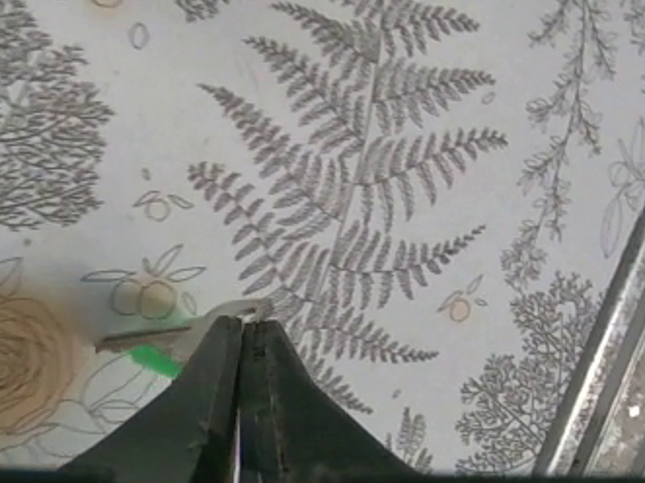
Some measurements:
Next, the distance between point x=443, y=162 and point x=410, y=201. In inches, please. Leave out the unit.
0.7
Guess how far point x=410, y=201 is from the lens. In inches, please. Leave out the unit.
9.3
How far off is point x=488, y=345 from whoever took this picture? In inches, please. Leave out the unit.
10.0
